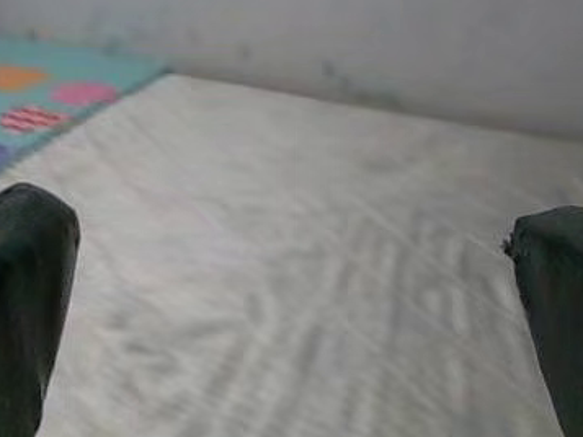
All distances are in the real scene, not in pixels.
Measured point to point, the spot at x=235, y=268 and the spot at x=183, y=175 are 10.3 inches apart.
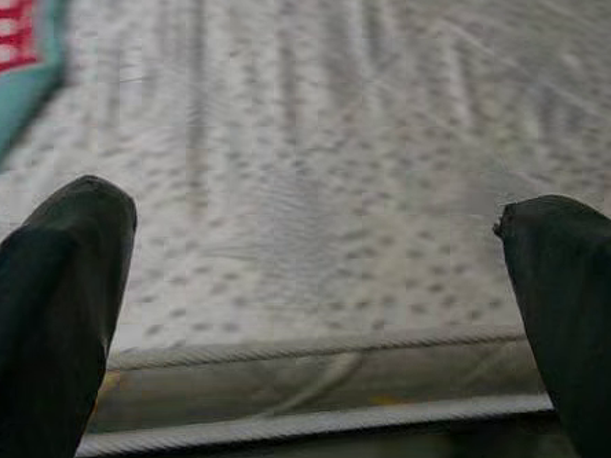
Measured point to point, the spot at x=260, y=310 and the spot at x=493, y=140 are 8.9 inches apart.
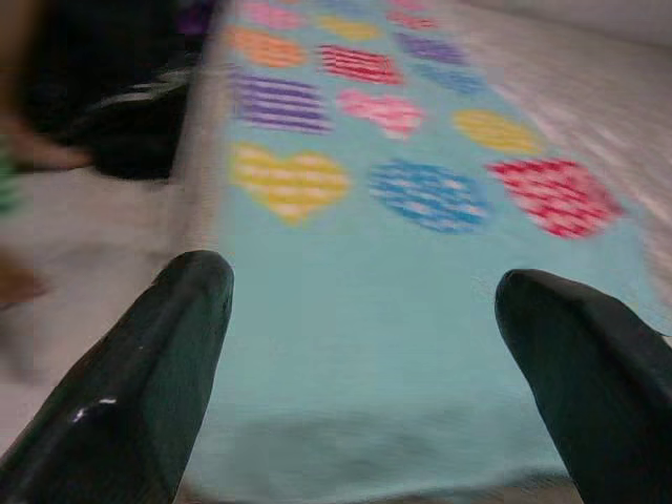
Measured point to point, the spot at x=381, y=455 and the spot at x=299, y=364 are 3.0 inches apart.
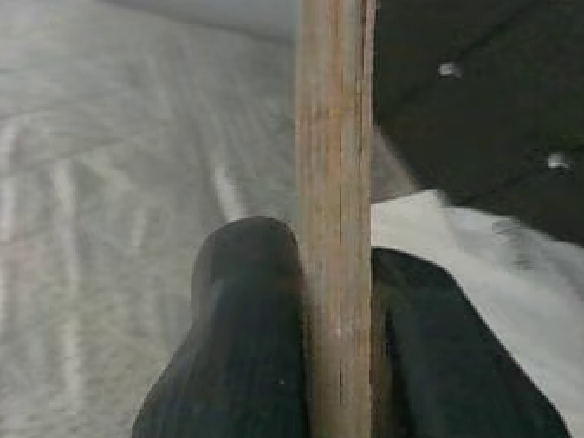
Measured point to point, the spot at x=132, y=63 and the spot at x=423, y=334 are 41.2 inches apart.
